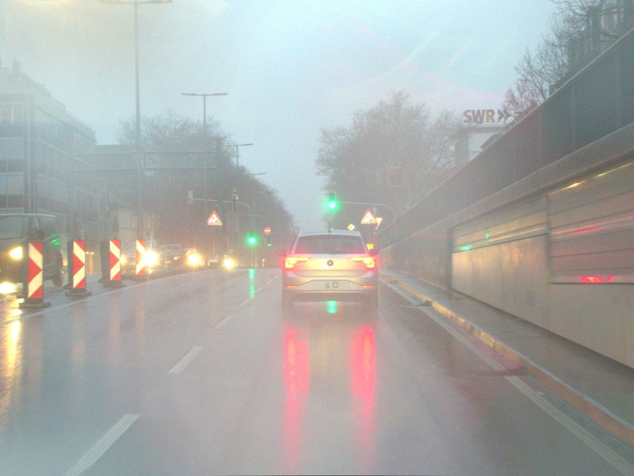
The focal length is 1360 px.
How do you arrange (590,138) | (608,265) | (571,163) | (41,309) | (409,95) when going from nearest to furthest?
(608,265), (590,138), (571,163), (41,309), (409,95)

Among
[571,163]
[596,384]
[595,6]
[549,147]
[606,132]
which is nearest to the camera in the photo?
[596,384]

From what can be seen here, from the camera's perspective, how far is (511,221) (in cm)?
2056

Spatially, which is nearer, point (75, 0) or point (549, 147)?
point (549, 147)

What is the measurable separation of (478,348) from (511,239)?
3.99 metres

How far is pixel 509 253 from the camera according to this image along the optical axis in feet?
66.3

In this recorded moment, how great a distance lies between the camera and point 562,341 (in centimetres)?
1613

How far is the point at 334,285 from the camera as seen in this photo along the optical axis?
22.7m

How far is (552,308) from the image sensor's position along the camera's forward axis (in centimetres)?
1671

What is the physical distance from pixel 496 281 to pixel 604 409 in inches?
462

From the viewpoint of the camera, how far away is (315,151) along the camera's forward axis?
72.9m

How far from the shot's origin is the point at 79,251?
29.2m

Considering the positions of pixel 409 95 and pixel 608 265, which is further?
pixel 409 95

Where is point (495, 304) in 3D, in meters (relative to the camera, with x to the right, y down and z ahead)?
(2.97, 1.10, 22.49)

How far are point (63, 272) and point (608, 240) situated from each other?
44.6 ft

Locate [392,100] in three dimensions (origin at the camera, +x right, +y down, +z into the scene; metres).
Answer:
(4.05, -7.30, 72.42)

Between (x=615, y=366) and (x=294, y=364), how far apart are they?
10.0 metres

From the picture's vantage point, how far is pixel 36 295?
24.5 meters

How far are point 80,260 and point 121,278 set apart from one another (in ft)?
17.0

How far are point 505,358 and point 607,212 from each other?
271cm

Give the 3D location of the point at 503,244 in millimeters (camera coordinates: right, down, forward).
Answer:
(2952, 107, 21496)

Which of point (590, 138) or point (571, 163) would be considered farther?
point (571, 163)

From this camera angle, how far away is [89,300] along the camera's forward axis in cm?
2912
